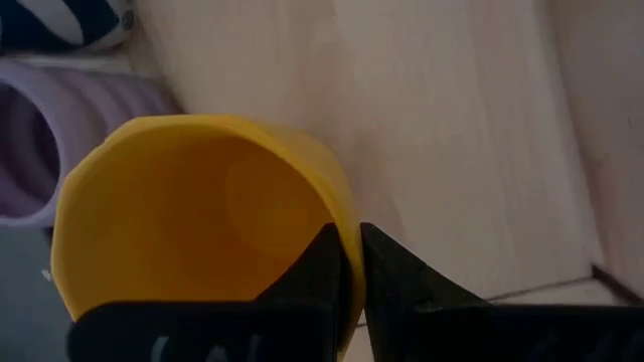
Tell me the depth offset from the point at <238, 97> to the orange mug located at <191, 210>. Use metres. About -0.06 m.
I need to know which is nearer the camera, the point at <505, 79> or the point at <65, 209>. The point at <65, 209>.
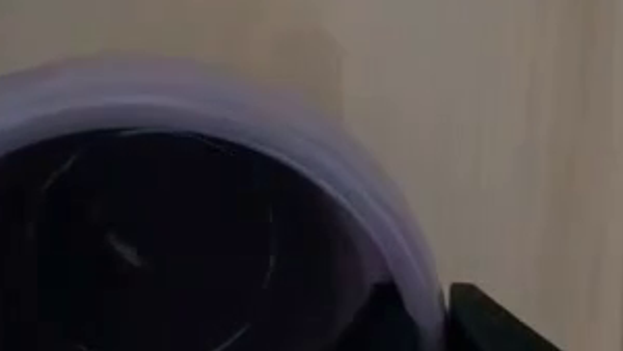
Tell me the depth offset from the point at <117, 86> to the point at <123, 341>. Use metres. About 0.06 m.
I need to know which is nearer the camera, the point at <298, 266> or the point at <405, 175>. The point at <298, 266>.
